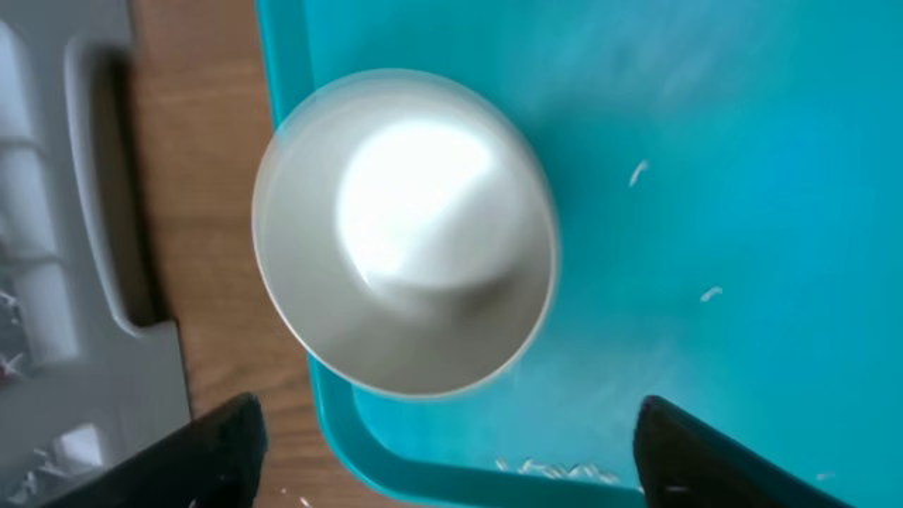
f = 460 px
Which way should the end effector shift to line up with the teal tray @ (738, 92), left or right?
Right
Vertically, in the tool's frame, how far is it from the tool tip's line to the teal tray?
55 mm up
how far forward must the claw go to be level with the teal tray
107 mm
